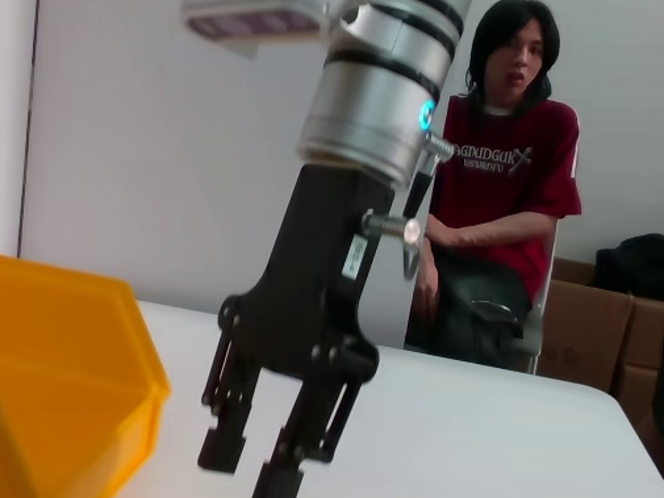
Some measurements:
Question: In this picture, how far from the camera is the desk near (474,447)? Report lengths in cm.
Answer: 60 cm.

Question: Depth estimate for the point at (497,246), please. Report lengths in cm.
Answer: 210 cm.

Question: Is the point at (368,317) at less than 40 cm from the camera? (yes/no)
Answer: No.

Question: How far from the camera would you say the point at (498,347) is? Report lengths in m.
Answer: 1.94 m.

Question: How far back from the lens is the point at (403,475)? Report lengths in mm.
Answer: 545 mm.

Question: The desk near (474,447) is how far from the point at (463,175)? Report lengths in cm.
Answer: 160 cm.

